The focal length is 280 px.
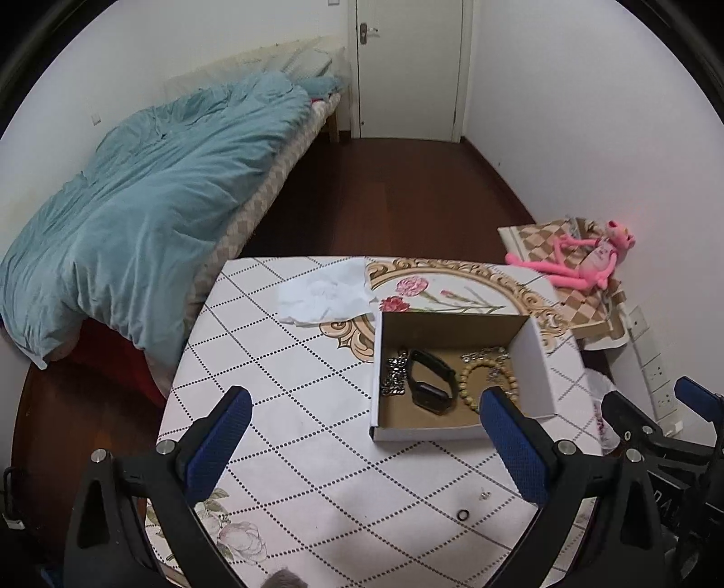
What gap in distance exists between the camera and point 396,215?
4.152 feet

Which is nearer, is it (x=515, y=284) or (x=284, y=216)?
(x=515, y=284)

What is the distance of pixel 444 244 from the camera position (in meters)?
1.133

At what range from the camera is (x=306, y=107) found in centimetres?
90.7

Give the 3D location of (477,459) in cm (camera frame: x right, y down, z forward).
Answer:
(11.9, 15.9, 24.1)

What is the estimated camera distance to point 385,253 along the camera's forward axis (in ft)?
3.603

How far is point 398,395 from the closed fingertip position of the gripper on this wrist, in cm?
17.5

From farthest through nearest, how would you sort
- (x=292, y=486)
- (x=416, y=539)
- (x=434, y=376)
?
(x=434, y=376) > (x=292, y=486) > (x=416, y=539)

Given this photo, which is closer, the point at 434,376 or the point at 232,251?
the point at 434,376

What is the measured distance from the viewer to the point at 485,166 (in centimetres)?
160.6

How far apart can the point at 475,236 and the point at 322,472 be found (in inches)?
46.75

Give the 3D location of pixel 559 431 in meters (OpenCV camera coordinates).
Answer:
(0.234, 0.149, 0.247)

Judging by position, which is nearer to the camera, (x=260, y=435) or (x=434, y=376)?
(x=260, y=435)

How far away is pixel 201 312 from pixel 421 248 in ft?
3.022

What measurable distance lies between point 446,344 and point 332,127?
2104 mm

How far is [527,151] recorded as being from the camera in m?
1.070

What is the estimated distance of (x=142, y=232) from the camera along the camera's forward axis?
28.4 cm

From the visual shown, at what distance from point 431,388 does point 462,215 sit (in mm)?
1234

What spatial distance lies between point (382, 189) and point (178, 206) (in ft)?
4.110

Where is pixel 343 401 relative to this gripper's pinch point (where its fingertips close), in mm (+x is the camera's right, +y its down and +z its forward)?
(-22, 67, 158)

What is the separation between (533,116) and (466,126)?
1.076m

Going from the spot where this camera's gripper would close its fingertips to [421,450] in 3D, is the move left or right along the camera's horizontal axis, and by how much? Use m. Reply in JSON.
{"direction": "right", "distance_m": 0.059}

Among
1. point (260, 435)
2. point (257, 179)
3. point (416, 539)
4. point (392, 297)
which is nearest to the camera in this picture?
point (416, 539)

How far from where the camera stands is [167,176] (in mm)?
358

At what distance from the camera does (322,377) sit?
0.306 meters

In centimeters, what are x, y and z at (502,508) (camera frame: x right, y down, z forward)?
(14.3, 20.7, 20.3)

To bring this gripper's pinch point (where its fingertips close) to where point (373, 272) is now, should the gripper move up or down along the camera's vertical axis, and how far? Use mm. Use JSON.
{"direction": "up", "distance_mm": 87}
